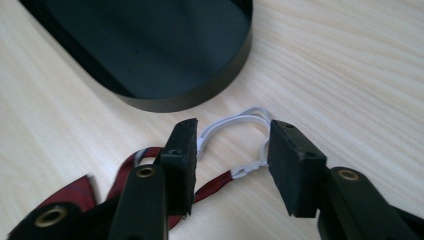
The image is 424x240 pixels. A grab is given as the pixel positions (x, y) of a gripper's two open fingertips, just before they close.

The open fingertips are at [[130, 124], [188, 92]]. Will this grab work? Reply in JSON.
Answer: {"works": false, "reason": "slips"}

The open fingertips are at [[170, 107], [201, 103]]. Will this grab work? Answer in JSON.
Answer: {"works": false, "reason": "too_narrow"}

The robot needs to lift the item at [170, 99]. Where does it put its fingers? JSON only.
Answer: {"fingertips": [[196, 82], [203, 120]]}

